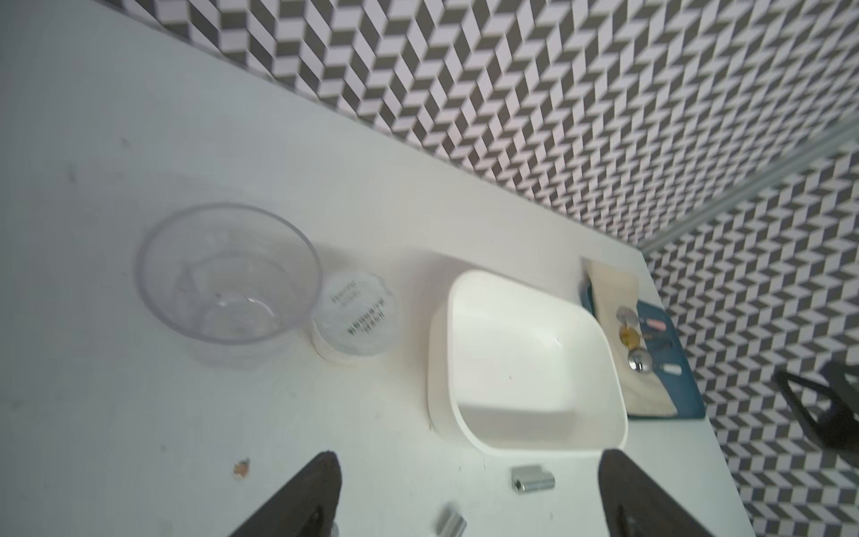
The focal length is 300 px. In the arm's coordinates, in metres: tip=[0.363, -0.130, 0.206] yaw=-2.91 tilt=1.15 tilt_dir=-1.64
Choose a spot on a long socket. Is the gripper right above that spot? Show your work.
Long socket: at (533, 478)
Where the gripper would land: (312, 479)
Error right in the image ≈ 0.221 m
Error up in the image ≈ 0.005 m
Image right, in the arm's axes = (cos(yaw), sin(yaw)) = (cos(-2.91), sin(-2.91)) = (-0.973, -0.230)
Image up, in the arm's axes = (-sin(yaw), cos(yaw)) = (0.230, -0.973)
Move = error right · image right + error up · image up = 0.221 · (-0.973, -0.230) + 0.005 · (0.230, -0.973) = (-0.214, -0.056) m
Target = tip + move = (0.363, -0.130) + (-0.214, -0.056) = (0.149, -0.186) m
Distance to move = √((-0.214)² + (-0.056)²) = 0.221 m
Lined up (within 0.02 m)? 0.221 ≥ 0.02, so no
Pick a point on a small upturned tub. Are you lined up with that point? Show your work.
Small upturned tub: at (356, 321)
Where the gripper would land: (312, 479)
Error right in the image ≈ -0.002 m
Error up in the image ≈ 0.098 m
Image right, in the arm's axes = (cos(yaw), sin(yaw)) = (cos(-2.91), sin(-2.91)) = (-0.973, -0.230)
Image up, in the arm's axes = (-sin(yaw), cos(yaw)) = (0.230, -0.973)
Move = error right · image right + error up · image up = -0.002 · (-0.973, -0.230) + 0.098 · (0.230, -0.973) = (0.024, -0.095) m
Target = tip + move = (0.363, -0.130) + (0.024, -0.095) = (0.387, -0.225) m
Distance to move = √(0.024² + (-0.095)²) = 0.098 m
Lined up (within 0.02 m)? 0.098 ≥ 0.02, so no
